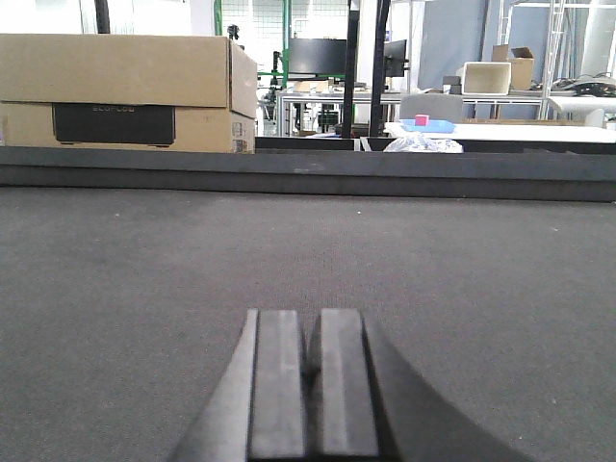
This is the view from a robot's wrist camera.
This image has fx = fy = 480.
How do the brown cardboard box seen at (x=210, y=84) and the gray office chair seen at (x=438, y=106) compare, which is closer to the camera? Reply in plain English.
The brown cardboard box sits closer.
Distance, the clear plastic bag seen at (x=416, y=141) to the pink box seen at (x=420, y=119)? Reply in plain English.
Around 59.1 cm, point to point.
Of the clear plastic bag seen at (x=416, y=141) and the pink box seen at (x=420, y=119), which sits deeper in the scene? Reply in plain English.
The pink box is further away.
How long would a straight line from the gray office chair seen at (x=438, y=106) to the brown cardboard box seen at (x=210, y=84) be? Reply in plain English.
Approximately 203.0 cm.
